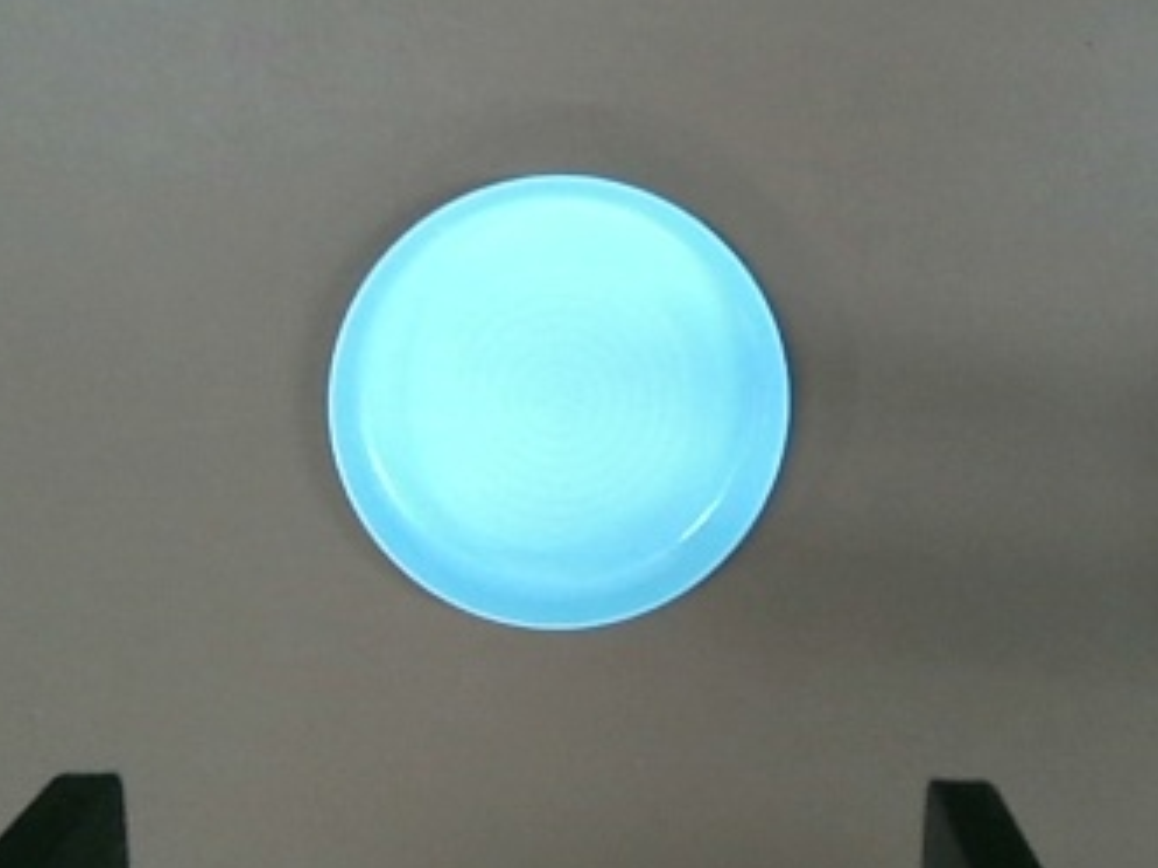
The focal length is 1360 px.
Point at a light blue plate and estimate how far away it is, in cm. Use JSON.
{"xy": [565, 390], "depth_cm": 56.1}
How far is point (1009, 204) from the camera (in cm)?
56.7
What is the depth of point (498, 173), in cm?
55.4
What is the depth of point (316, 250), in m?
0.55
